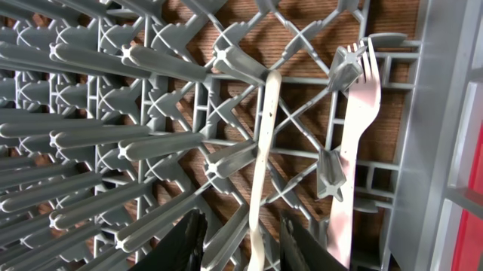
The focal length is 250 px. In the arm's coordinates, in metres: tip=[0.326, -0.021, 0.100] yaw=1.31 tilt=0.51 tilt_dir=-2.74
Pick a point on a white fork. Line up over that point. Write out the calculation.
White fork: at (355, 129)
Spot straight below the gripper: (277, 178)
Error right in the picture ≈ 0.047 m
Error up in the picture ≈ 0.035 m
Picture right, in the arm's axes = (cos(yaw), sin(yaw)) = (cos(1.31), sin(1.31)) = (0.258, 0.966)
Picture up, in the arm's axes = (-sin(yaw), cos(yaw)) = (-0.966, 0.258)
Move = error right * picture right + error up * picture up = 0.047 * (0.258, 0.966) + 0.035 * (-0.966, 0.258) = (-0.022, 0.054) m
Target = tip + move = (0.326, -0.021) + (-0.022, 0.054) = (0.304, 0.033) m
Length of the move = sqrt((-0.022)^2 + 0.054^2) = 0.058 m
Lined up before the move (within 0.02 m)? 0.058 >= 0.02, so no
